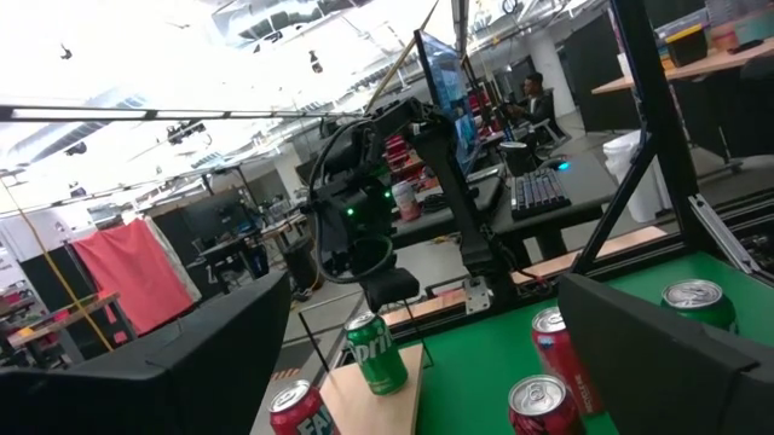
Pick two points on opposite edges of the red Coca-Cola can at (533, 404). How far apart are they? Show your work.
True span ≈ 5.8 cm
Edges: (509, 404), (575, 404)
Apparent span = 575 - 509 = 66 px
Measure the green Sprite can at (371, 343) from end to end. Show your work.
True span ≈ 12.9 cm
Edges: (358, 316), (395, 390)
Apparent span = sqrt((395 - 358)^2 + (390 - 316)^2) = 83 px
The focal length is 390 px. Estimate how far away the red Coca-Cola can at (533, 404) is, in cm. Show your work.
Depth = focal length * true span / apparent span = 390 * 5.8 / 66 = 34.3 cm
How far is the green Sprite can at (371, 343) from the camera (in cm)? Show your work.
Depth = focal length * true span / apparent span = 390 * 12.9 / 83 = 60.6 cm
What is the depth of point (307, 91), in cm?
491.1
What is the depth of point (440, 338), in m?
0.80
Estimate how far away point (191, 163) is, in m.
4.98
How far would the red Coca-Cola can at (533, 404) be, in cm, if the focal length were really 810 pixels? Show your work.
Depth = focal length * true span / apparent span = 810 * 5.8 / 66 = 71.2 cm
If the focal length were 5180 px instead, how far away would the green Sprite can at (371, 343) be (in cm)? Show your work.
Depth = focal length * true span / apparent span = 5180 * 12.9 / 83 = 805.1 cm
